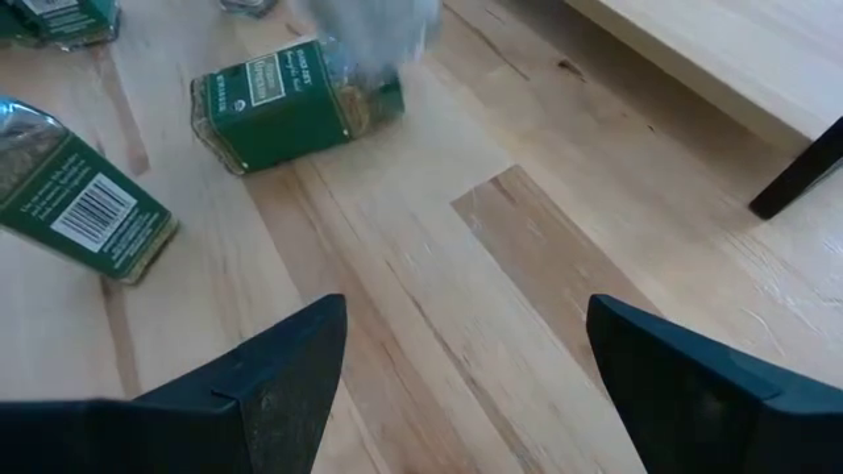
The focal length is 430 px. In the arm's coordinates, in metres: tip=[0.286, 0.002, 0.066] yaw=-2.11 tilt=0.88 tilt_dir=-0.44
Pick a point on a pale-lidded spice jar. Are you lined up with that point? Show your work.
Pale-lidded spice jar: at (74, 206)
Going straight down, the gripper lands at: (477, 378)
Offset right in the picture ~ -0.162 m
Offset up in the picture ~ 0.060 m
Picture right, in the arm's axes = (cos(yaw), sin(yaw)) = (cos(-2.11), sin(-2.11)) = (-0.513, -0.858)
Picture up, in the arm's axes = (-sin(yaw), cos(yaw)) = (0.858, -0.513)
Move = offset right * picture right + offset up * picture up = -0.162 * (-0.513, -0.858) + 0.060 * (0.858, -0.513) = (0.135, 0.108) m
Target = tip + move = (0.286, 0.002) + (0.135, 0.108) = (0.421, 0.110) m
Length of the move = sqrt(0.135**2 + 0.108**2) = 0.173 m
Lined up (within 0.02 m)? 0.173 >= 0.02, so no
